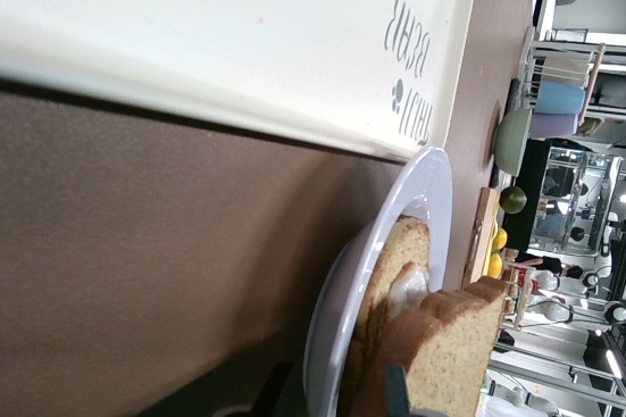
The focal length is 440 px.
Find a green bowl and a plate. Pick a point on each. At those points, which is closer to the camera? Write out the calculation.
Green bowl: at (511, 135), depth ≈ 84.4 cm
Plate: at (324, 345), depth ≈ 17.3 cm
Compare the depths: 17.3 < 84.4
Closer to the camera: plate
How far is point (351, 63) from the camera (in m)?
0.191
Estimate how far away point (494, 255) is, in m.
1.167
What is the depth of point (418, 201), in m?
0.254
